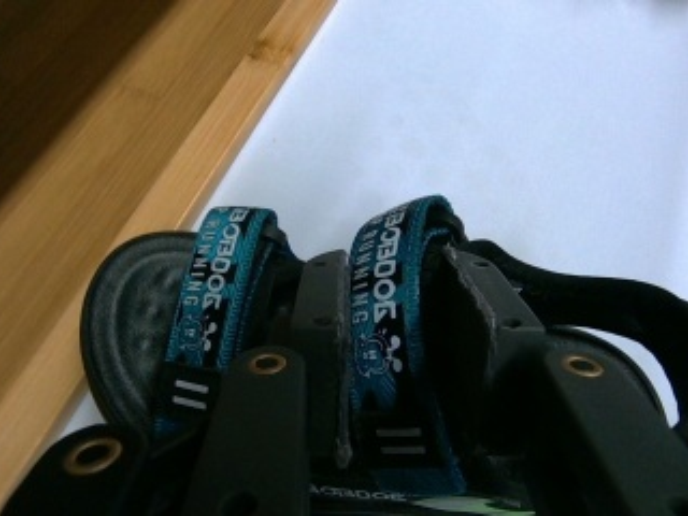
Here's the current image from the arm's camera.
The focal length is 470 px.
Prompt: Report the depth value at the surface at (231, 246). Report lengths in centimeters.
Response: 11 centimeters

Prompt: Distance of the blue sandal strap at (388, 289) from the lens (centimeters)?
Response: 9 centimeters

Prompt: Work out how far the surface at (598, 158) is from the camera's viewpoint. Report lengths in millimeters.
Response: 220 millimeters

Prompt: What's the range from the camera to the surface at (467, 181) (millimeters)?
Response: 211 millimeters

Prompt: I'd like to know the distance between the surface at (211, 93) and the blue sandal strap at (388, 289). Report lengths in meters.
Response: 0.17 meters

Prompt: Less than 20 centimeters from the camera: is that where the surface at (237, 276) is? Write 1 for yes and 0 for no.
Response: 1

